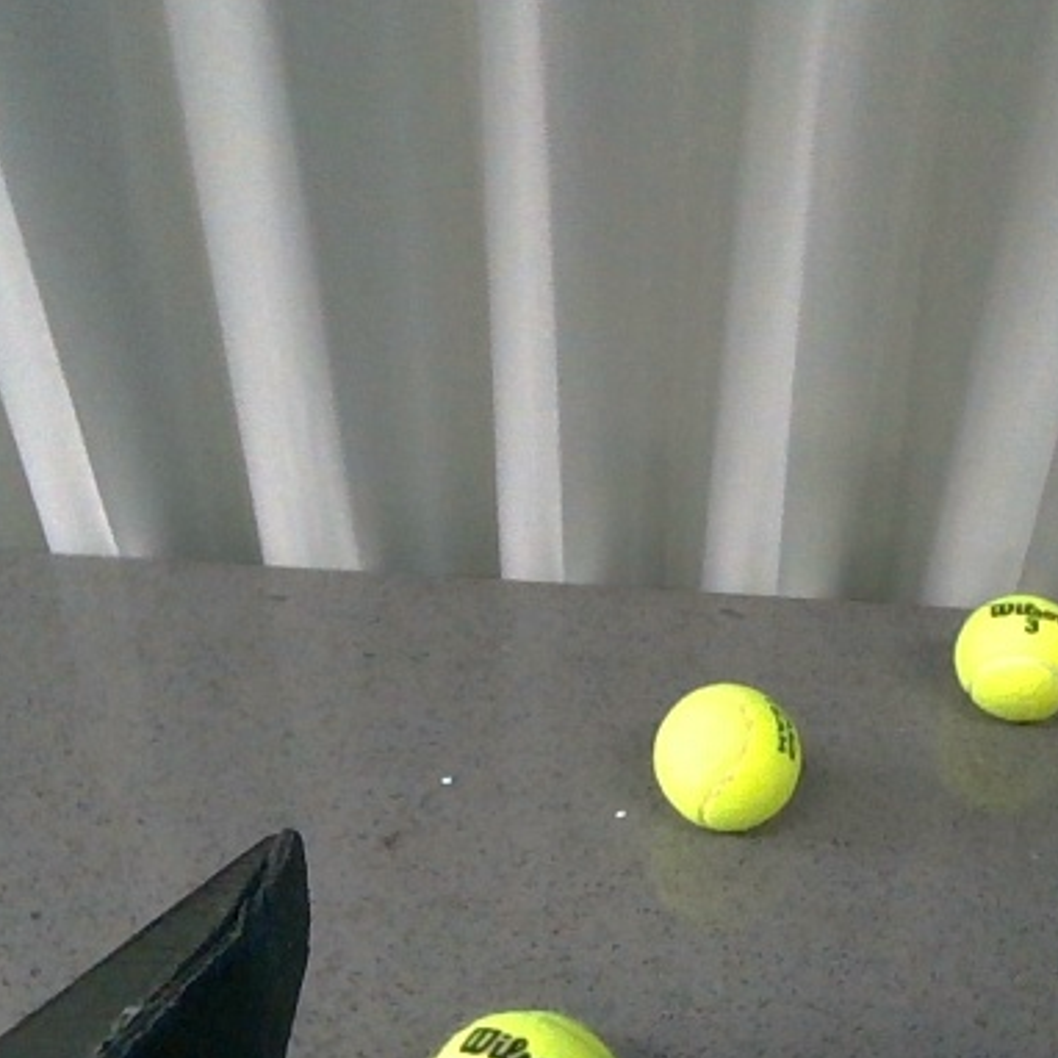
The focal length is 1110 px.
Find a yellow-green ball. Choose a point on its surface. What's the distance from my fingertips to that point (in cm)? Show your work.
Where the fingertips would meet: pixel (746, 880), depth: about 10.2 cm
Yellow-green ball: pixel (1023, 643), depth: about 57.4 cm
Ahead = object depth - fingertip depth = 57.4 - 10.2 = 47.2 cm
Right of the fingertips: about 18.5 cm
Down from the fingertips: about -2.3 cm
Distance = sqrt(ahead^2 + right^2 + down^2) = sqrt(47.2^2 + 18.5^2 + (-2.3)^2) = 50.7 cm
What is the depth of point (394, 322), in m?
0.65
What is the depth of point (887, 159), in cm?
57.5
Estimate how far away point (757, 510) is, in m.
0.68
